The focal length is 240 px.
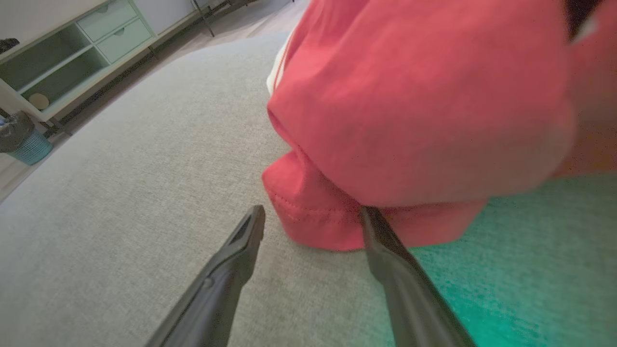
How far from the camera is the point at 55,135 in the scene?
62.17 inches

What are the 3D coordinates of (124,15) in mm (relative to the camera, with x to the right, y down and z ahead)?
(-1312, -1265, 1610)

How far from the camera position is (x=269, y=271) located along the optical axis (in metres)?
0.11

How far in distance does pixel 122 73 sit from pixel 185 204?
2457mm

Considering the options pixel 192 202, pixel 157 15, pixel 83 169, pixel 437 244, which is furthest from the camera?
pixel 157 15

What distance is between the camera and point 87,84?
1.53 metres

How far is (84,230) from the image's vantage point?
0.18m

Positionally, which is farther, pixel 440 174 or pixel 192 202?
pixel 192 202

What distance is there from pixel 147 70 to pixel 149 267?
92.24 inches

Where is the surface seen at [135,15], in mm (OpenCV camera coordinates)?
(-1277, -1306, 1670)

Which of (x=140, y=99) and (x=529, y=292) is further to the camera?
(x=140, y=99)

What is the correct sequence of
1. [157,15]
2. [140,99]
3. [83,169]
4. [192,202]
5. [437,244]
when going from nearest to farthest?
[437,244]
[192,202]
[83,169]
[140,99]
[157,15]

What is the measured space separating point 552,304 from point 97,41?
2312 millimetres

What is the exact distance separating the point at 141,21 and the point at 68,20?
49.5 cm

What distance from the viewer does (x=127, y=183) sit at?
0.620 feet

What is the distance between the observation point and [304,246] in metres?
0.11

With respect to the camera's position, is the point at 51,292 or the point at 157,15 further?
the point at 157,15

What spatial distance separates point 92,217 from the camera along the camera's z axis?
0.18 meters

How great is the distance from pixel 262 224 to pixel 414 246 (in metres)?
0.06

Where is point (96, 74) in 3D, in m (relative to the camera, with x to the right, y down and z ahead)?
(-1.482, -0.821, 1.587)

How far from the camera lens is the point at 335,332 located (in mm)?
85

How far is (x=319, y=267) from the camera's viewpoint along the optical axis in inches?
3.91

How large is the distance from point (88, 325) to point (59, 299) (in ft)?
0.15
